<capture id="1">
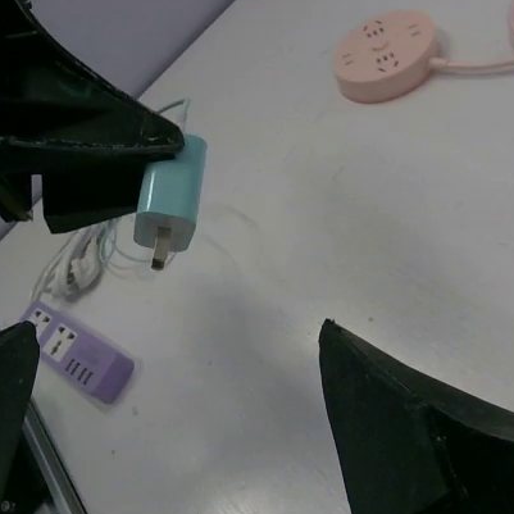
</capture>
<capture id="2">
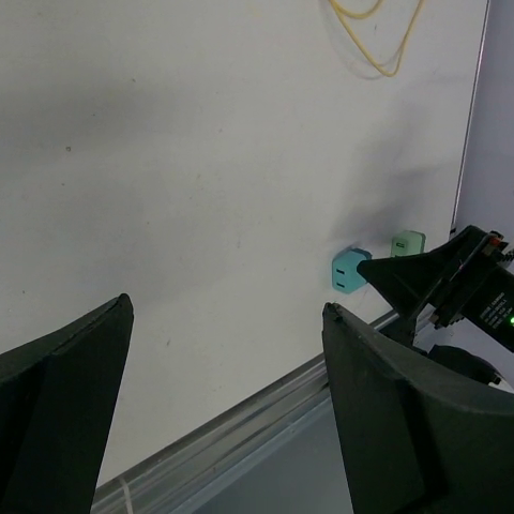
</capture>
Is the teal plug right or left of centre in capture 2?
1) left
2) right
2)

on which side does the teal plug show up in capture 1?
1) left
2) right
1)

